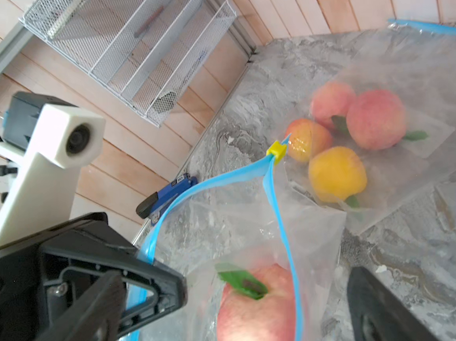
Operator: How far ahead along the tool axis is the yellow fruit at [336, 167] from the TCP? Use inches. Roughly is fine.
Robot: roughly 9 inches
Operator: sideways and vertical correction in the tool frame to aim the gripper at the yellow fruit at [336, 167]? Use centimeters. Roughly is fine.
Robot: 14 centimeters to the right, 10 centimeters down
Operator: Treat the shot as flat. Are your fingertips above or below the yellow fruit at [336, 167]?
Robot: below
